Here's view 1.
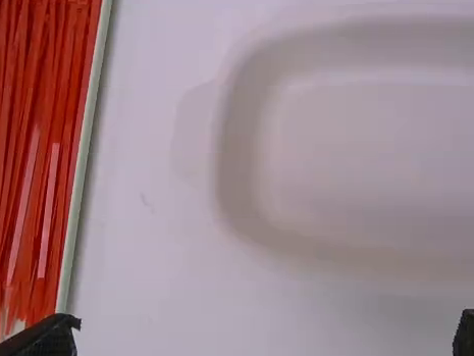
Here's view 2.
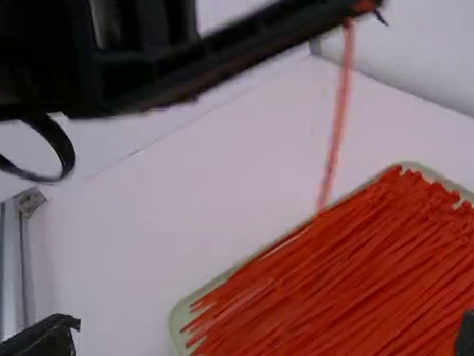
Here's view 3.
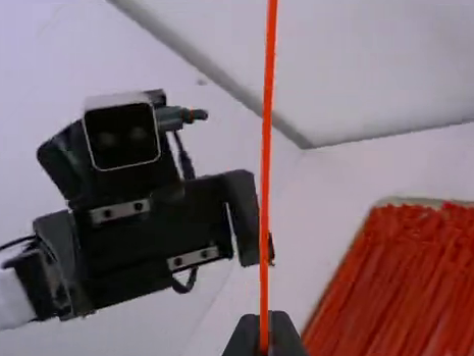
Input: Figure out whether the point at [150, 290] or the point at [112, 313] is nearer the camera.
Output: the point at [150, 290]
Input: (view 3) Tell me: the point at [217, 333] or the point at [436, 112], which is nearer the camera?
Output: the point at [436, 112]
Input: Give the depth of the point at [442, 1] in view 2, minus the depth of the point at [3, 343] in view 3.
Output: -27.6 cm
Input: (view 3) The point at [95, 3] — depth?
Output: ~87.3 cm
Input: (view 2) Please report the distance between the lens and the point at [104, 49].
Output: ~10.4 cm
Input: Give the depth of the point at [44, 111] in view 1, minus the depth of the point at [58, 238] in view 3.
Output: 9.9 cm
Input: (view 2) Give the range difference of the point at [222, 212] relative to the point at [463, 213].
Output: ~14.7 cm
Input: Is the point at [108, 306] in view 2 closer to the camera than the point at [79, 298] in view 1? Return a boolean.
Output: false
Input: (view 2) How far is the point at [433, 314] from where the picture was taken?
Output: ~35.5 cm
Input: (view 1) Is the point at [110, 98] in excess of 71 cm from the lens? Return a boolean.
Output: false
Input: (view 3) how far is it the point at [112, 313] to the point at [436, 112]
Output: ~74.8 cm
